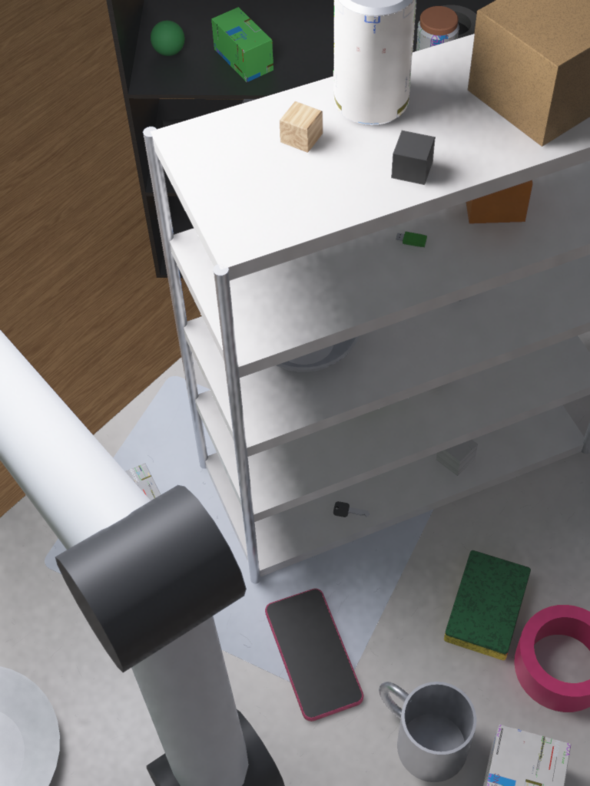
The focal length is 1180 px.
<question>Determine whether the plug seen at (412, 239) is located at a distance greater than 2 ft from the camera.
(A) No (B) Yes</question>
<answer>B</answer>
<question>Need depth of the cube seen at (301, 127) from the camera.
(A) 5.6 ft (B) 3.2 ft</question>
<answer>B</answer>
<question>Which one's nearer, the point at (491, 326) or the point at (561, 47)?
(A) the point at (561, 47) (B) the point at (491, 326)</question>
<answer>A</answer>
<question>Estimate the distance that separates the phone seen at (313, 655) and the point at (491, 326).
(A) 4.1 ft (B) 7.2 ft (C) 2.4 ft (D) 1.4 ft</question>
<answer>D</answer>
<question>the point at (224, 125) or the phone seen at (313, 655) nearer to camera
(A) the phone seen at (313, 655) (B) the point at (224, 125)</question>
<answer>B</answer>
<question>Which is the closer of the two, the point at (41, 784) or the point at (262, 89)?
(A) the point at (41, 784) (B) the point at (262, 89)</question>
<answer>A</answer>
